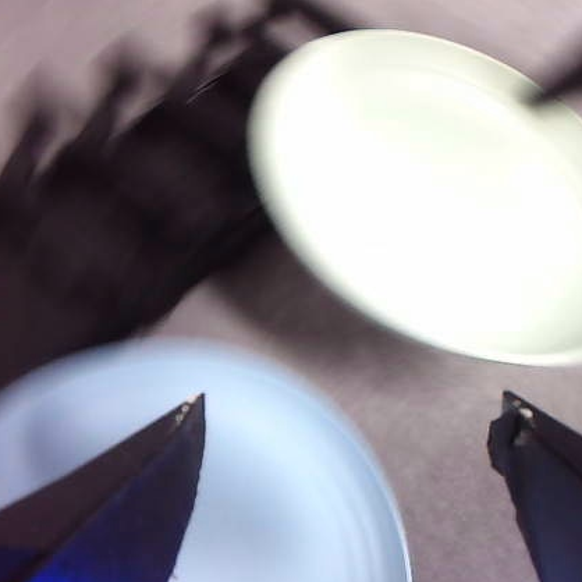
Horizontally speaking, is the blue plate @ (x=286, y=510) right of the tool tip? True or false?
False

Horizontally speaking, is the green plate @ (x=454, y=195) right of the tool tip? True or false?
True

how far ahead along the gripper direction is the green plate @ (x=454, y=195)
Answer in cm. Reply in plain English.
Ignoring sideways offset, the green plate @ (x=454, y=195) is ahead of the fingertips along the approach axis by 22.4 centimeters.

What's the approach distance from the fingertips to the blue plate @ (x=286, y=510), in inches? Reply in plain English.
The gripper's remaining advance to be level with the blue plate @ (x=286, y=510) is 5.0 inches.

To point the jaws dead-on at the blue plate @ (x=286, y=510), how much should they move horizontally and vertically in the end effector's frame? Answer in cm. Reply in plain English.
To center the blue plate @ (x=286, y=510) on the tool axis, the gripper moves 3.1 centimeters to the left and 13.0 centimeters down.

